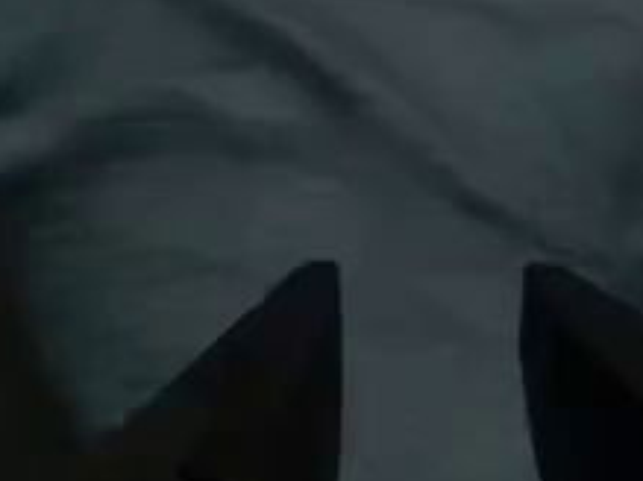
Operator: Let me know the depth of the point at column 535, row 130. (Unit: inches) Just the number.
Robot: 10.9
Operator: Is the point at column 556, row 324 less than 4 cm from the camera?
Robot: no
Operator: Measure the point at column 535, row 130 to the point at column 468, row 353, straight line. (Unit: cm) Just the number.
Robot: 6.8
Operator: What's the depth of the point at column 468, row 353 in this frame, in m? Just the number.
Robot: 0.276
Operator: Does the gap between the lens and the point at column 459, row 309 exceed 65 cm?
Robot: no
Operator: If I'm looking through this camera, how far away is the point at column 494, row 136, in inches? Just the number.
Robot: 10.9
